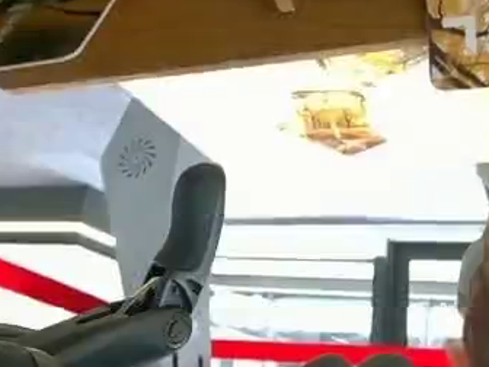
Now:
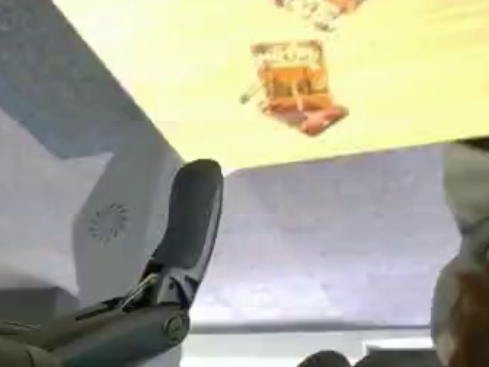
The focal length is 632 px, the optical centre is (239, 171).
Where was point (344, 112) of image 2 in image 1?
[383, 140]
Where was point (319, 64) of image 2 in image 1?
[360, 107]
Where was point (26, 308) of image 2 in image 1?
[58, 205]
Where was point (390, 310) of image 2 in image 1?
[412, 207]
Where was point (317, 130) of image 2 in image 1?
[355, 150]
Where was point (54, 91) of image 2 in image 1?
hidden
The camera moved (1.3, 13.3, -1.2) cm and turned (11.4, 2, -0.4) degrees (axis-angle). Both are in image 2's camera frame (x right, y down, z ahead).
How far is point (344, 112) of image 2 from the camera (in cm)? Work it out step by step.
Match in image 1: (383, 140)
Lens distortion: small
Corrected for the turn = (383, 140) rotated by (-11.4, -2, 0.4) degrees = (361, 267)
Disparity in y = 267 − 112 = 155 px
Pixels from centre = 267 − 171 = 96 px
Depth = (focal length × move down − pixels from centre × move ahead) / disparity = (632 × 13.3 − 96 × (-1.2)) / 155 = (8405.6 − (-115.2)) / 155 = 8520.8 / 155 = 55.0 cm
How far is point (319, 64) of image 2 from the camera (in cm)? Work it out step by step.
Match in image 1: (360, 107)
Lens distortion: small
Corrected for the turn = (360, 107) rotated by (-11.4, -2, 0.4) degrees = (337, 234)
Disparity in y = 234 − 64 = 170 px
Pixels from centre = 234 − 171 = 63 px
Depth = (focal length × move down − pixels from centre × move ahead) / disparity = (632 × 13.3 − 63 × (-1.2)) / 170 = (8405.6 − (-75.6)) / 170 = 8481.2 / 170 = 49.9 cm
